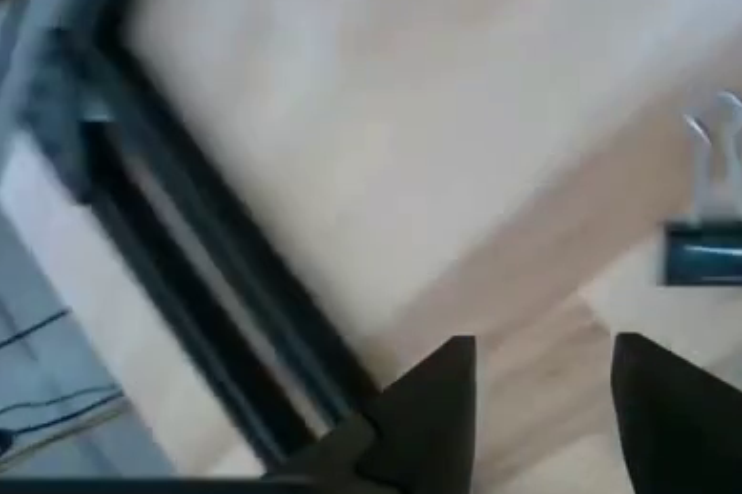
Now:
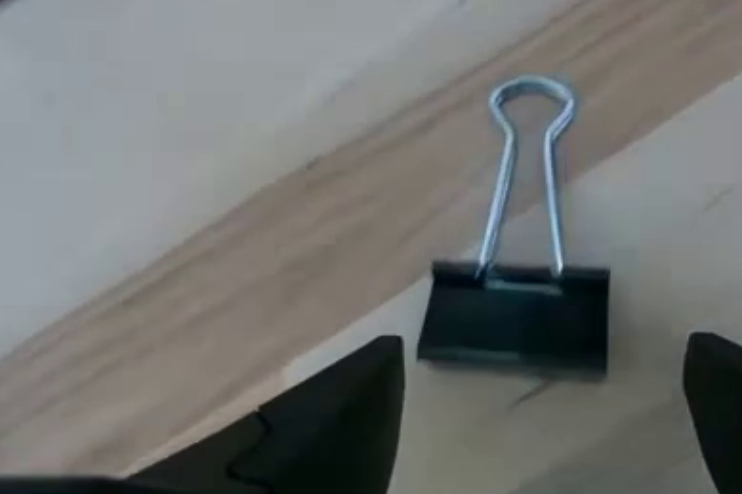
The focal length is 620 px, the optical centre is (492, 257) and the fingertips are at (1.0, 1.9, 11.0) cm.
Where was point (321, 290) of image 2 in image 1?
[593, 242]
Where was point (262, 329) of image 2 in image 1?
[557, 266]
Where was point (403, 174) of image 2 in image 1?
[637, 168]
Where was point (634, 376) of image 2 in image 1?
out of view
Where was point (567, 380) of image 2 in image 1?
out of view
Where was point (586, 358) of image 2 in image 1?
out of view
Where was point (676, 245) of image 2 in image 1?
out of view
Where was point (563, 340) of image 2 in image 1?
out of view
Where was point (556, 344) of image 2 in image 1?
out of view
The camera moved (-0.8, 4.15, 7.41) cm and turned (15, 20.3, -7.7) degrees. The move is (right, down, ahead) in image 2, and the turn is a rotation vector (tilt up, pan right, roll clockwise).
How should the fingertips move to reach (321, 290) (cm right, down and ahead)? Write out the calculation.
In image 1: (593, 242)
Lens distortion: small
With the camera's turn undone = (593, 242) rotated by (-15, -20.3, 7.7) degrees = (360, 408)
Parallax in y = 408 - 290 = 118 px
Pixels from centre = 408 - 257 = 151 px
Depth = (focal length * move down - pixels from centre * move ahead) / parallax = (620 * 4.15 - 151 * 7.41) / 118 = (2573 - 1118.91) / 118 = 1454.09 / 118 = 12.3 cm
Right of the camera = (x - centre x) * depth / focal length = (321 - 492) * 12.3 / 620 = -3.4 cm
Down from the camera = (y - centre y) * depth / focal length = (290 - 257) * 12.3 / 620 = 0.7 cm
From the fingertips = (right, down, depth) - fingertips = (-3.4, 0.7, 12.3) - (1.0, 1.9, 11.0) = (-4.4, -1.2, 1.3) cm
Would the fingertips close on that exact spot? no
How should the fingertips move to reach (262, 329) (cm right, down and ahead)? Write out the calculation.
In image 1: (557, 266)
Lens distortion: small
With the camera's turn undone = (557, 266) rotated by (-15, -20.3, 7.7) degrees = (318, 430)
Parallax in y = 430 - 329 = 101 px
Pixels from centre = 430 - 257 = 173 px
Depth = (focal length * move down - pixels from centre * move ahead) / parallax = (620 * 4.15 - 173 * 7.41) / 101 = (2573 - 1281.93) / 101 = 1291.07 / 101 = 12.8 cm
Right of the camera = (x - centre x) * depth / focal length = (262 - 492) * 12.8 / 620 = -4.7 cm
Down from the camera = (y - centre y) * depth / focal length = (329 - 257) * 12.8 / 620 = 1.5 cm
From the fingertips = (right, down, depth) - fingertips = (-4.7, 1.5, 12.8) - (1.0, 1.9, 11.0) = (-5.7, -0.4, 1.8) cm
Would the fingertips close on that exact spot? no
